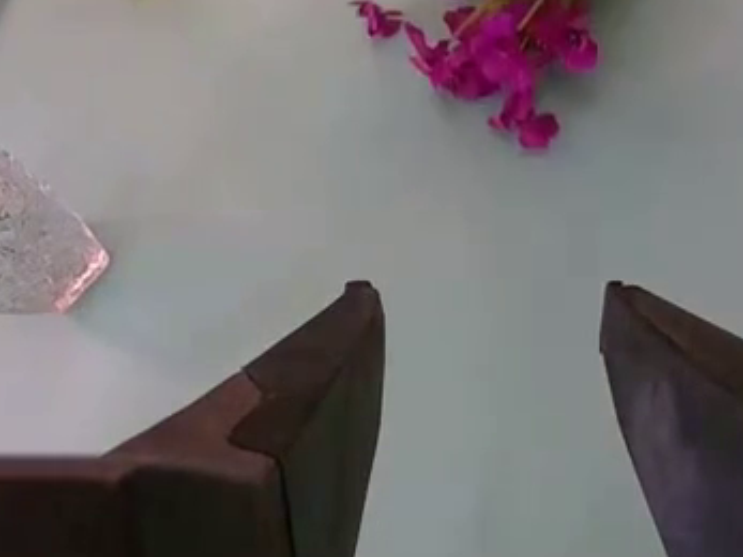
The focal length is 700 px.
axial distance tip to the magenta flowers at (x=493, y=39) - 23.3 centimeters
